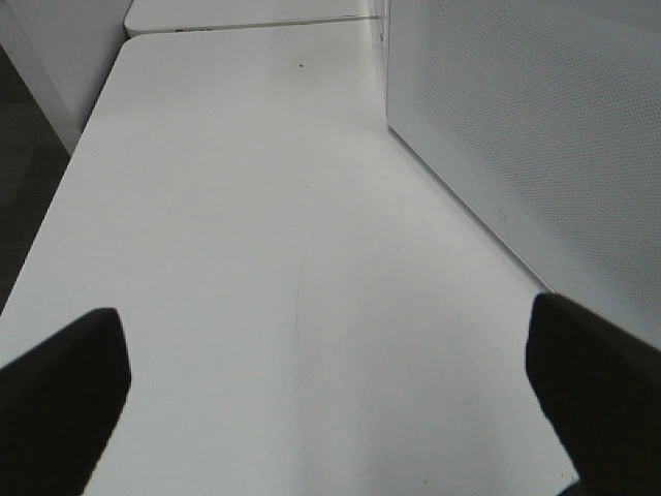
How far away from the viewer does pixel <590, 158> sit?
31.1 cm
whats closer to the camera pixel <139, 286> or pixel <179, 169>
pixel <139, 286>
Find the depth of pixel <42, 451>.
8.8 cm
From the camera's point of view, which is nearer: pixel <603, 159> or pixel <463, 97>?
pixel <603, 159>
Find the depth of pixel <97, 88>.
64.2 cm
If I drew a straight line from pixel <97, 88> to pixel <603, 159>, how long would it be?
57.9 cm
